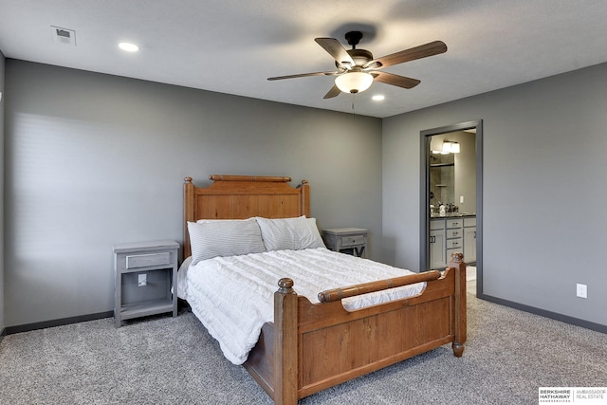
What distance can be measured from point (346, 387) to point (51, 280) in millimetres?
2837

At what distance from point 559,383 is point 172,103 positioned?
4105 millimetres

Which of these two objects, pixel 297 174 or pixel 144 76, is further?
pixel 297 174

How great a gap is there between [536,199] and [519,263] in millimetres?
708

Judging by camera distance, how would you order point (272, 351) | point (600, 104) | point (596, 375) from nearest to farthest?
point (272, 351) → point (596, 375) → point (600, 104)

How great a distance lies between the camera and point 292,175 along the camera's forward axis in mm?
4641

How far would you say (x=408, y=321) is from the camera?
2424 millimetres

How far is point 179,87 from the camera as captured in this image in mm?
3857

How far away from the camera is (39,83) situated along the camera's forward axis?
322cm

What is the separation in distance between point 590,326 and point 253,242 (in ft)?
10.7

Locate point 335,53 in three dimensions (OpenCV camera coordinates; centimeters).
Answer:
(20, -96, 227)

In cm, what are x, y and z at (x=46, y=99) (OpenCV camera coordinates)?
(-235, -95, 324)

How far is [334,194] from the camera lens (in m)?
5.00

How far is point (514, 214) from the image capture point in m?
3.84

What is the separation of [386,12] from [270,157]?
2466 millimetres

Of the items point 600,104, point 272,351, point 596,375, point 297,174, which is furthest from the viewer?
point 297,174

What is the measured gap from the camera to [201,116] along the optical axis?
13.1 feet

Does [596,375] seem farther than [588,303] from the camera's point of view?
No

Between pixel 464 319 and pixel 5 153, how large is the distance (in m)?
4.04

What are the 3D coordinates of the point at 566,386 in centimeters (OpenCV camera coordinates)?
(169, 118, 227)

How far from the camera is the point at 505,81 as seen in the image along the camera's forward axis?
3.68 m

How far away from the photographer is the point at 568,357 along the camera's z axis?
2.67 meters

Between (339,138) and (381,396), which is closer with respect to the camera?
(381,396)
